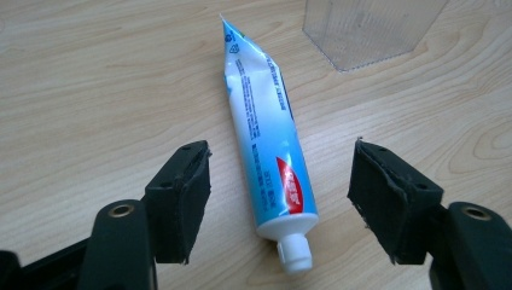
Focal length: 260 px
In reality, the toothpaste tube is 4.0cm wide.
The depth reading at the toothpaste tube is 16.8cm.
